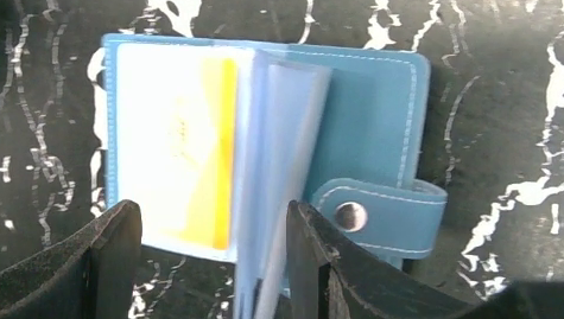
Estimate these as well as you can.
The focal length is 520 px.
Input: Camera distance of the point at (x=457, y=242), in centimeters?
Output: 21.0 centimeters.
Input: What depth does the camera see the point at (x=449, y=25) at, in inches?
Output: 7.7 inches.
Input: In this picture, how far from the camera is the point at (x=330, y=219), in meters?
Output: 0.162 meters.
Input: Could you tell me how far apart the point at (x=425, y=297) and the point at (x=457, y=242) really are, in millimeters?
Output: 140 millimeters.
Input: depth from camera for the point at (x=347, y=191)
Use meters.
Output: 0.159 meters.
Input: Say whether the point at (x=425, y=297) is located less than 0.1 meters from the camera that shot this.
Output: Yes.
